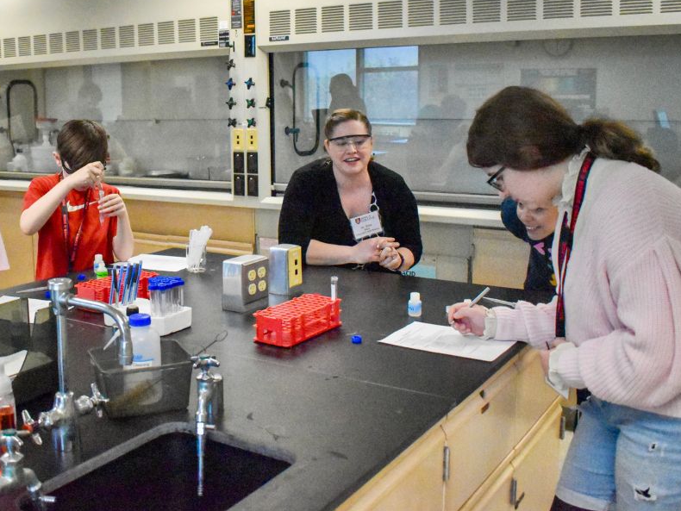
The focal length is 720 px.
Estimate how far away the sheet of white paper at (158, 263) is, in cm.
268.5
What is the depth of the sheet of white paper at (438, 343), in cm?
180.9
